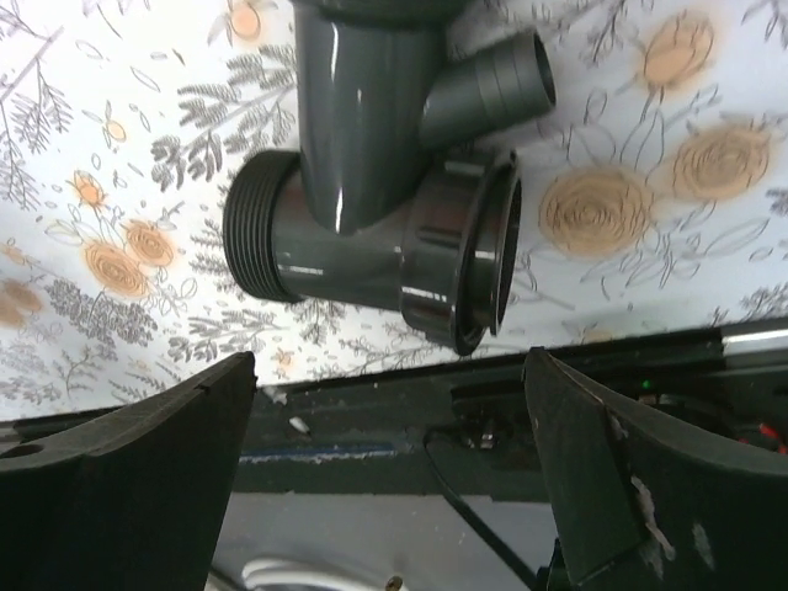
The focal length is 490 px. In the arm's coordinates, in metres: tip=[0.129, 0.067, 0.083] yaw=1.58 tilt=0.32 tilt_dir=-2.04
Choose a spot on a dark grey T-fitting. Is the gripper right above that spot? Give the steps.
Dark grey T-fitting: at (371, 218)
Where the gripper would land: (443, 233)
Offset right in the picture ~ -0.014 m
Offset up in the picture ~ 0.034 m
Picture right, in the arm's axes = (cos(yaw), sin(yaw)) = (cos(1.58), sin(1.58)) = (-0.009, 1.000)
Picture up, in the arm's axes = (-sin(yaw), cos(yaw)) = (-1.000, -0.009)
Move = offset right * picture right + offset up * picture up = -0.014 * (-0.009, 1.000) + 0.034 * (-1.000, -0.009) = (-0.034, -0.014) m
Goal = tip + move = (0.129, 0.067) + (-0.034, -0.014) = (0.095, 0.053) m
Length of the move = sqrt((-0.034)**2 + (-0.014)**2) = 0.037 m
Lined up (within 0.02 m)? 0.037 >= 0.02, so no
